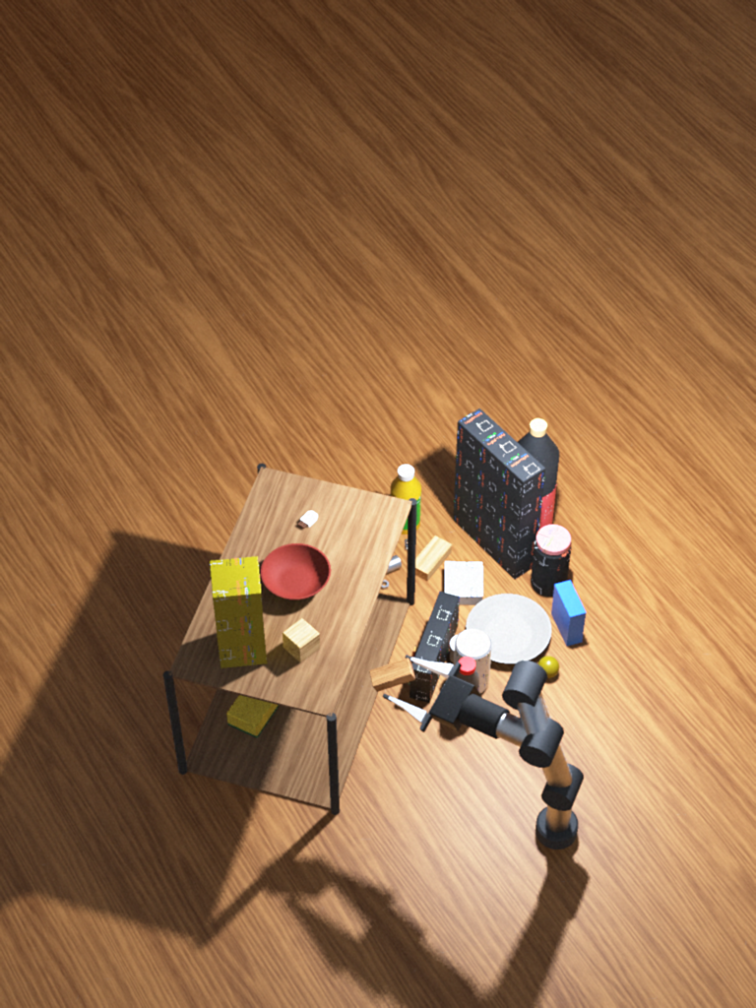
Please verify whether the lens is less than 20 ft from the bowl at pixel (295,571). Answer yes or no.
=> Yes.
the point at (328,303) or the box at pixel (497,492) nearer to camera
=> The box at pixel (497,492), it seems.
what is distance of the point at (257,716) to the camera
(in feet)
=> Roughly 11 ft.
What's the distance from my viewpoint to the jar at pixel (550,559) in feet?
=> I'd say 11 ft.
So how far is the point at (257,716) from the bowl at pixel (295,571) in feet?
=> It comes to 1 ft.
Not the pixel distance, the real one: how far is the point at (562,618) from the point at (145,797) in feet?
=> It comes to 3 ft.
what depth is the point at (551,560) at
(in feet)
=> Roughly 11 ft from the viewpoint.
Depth estimate for the point at (319,493), please. (in feet)
=> About 11 ft.
